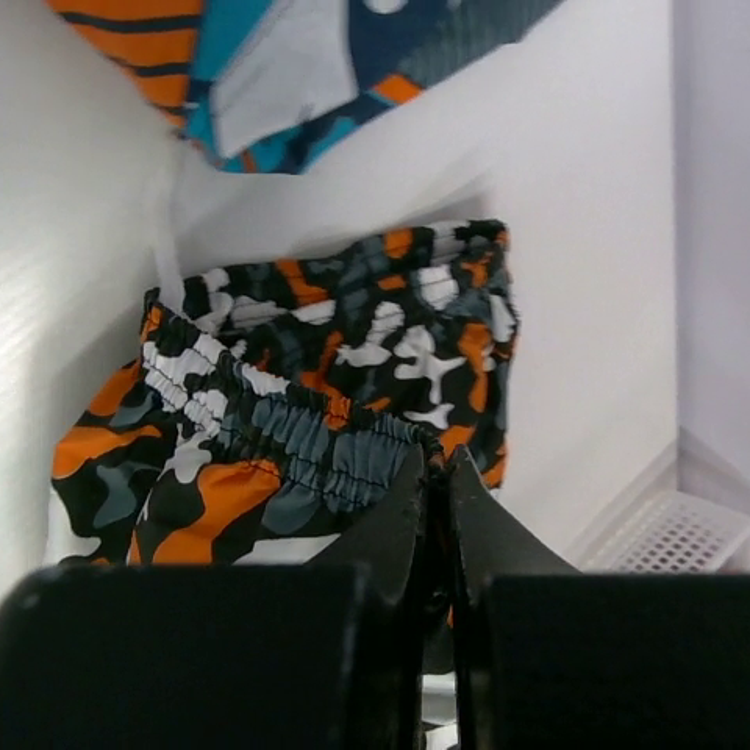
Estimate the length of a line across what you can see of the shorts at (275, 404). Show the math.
Actual size ~ 20.1 cm
Endpoints: (54, 452), (511, 355)
Size in pixels = sqrt((511 - 54)**2 + (452 - 355)**2) = 467 px
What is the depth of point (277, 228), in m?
0.252
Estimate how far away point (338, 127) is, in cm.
22.0
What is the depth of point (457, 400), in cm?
29.4
